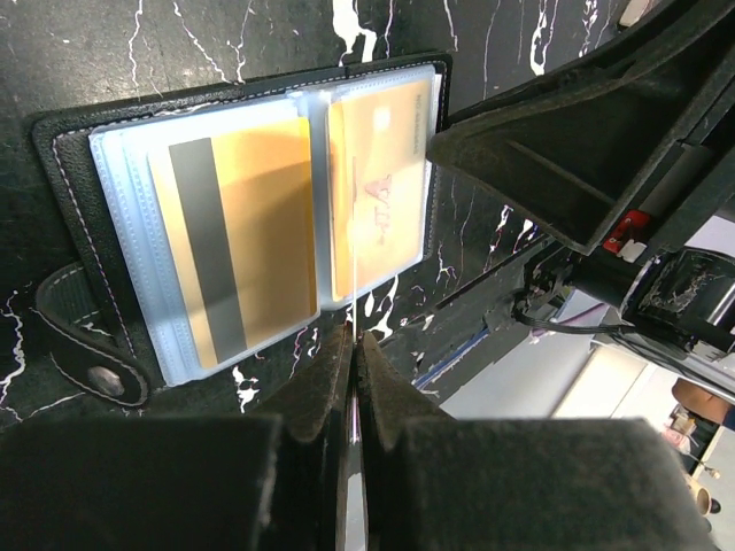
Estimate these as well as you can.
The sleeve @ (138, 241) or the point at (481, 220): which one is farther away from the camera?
point at (481, 220)
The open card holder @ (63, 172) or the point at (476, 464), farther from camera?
open card holder @ (63, 172)
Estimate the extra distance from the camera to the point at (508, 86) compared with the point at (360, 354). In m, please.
0.121
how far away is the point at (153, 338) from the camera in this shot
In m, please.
0.154
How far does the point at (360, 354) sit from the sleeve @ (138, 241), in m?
0.074
